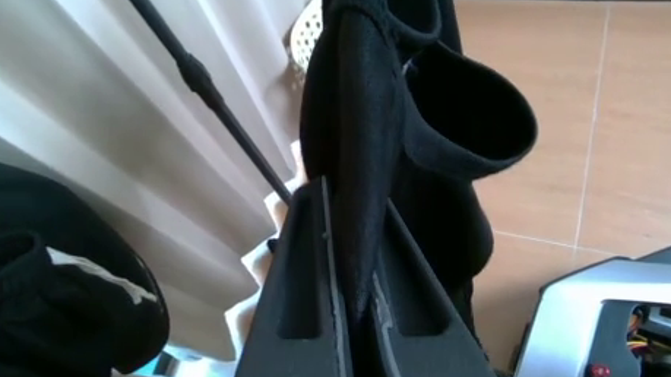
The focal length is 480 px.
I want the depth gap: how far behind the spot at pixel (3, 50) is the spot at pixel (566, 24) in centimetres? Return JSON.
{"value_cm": 92.1}
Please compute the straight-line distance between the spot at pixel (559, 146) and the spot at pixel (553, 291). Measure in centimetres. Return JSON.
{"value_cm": 51.0}
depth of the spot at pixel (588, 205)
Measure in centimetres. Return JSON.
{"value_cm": 119.6}
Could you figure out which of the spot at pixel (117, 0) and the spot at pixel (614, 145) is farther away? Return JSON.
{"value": "spot at pixel (614, 145)"}
